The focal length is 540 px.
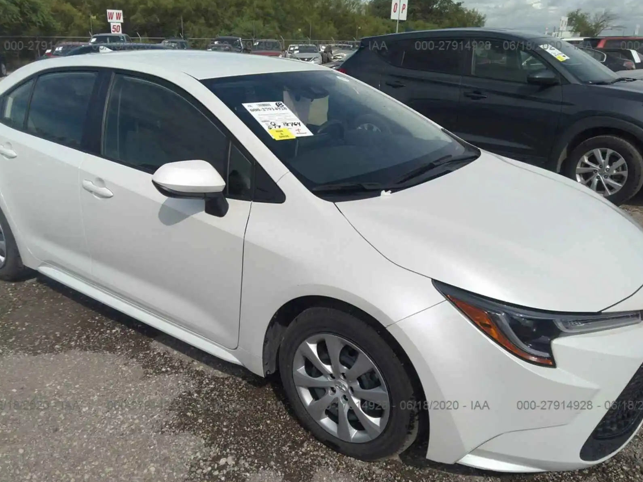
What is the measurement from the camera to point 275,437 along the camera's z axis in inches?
97.5

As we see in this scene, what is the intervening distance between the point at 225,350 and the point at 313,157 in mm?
1011

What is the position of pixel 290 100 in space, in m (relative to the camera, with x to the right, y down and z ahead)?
(-0.16, -0.72, 2.82)

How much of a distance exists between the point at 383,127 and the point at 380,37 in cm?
433

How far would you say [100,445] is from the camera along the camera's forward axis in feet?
7.89

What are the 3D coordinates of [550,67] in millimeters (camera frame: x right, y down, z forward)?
(2340, -1775, 5707)

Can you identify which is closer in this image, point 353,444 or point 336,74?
point 353,444

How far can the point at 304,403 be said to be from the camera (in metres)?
2.40

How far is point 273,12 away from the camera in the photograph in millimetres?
60357

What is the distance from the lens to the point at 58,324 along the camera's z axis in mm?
3428

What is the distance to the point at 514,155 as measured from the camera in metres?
5.91

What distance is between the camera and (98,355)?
10.2ft

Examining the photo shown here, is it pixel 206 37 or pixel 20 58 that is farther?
pixel 206 37

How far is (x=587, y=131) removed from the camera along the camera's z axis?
18.3 feet

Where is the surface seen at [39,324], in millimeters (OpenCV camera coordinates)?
(-1805, 536, 3417)

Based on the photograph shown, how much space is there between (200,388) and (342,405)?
0.90 m

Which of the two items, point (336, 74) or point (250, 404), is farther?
point (336, 74)

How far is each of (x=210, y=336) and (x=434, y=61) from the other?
4.86 meters

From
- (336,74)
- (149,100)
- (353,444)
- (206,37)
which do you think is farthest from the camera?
(206,37)

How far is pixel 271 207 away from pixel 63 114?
1.66 m

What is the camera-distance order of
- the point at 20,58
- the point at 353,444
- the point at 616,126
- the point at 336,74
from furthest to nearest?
the point at 20,58
the point at 616,126
the point at 336,74
the point at 353,444

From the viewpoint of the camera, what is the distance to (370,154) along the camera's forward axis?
272cm

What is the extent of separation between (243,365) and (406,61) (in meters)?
5.00
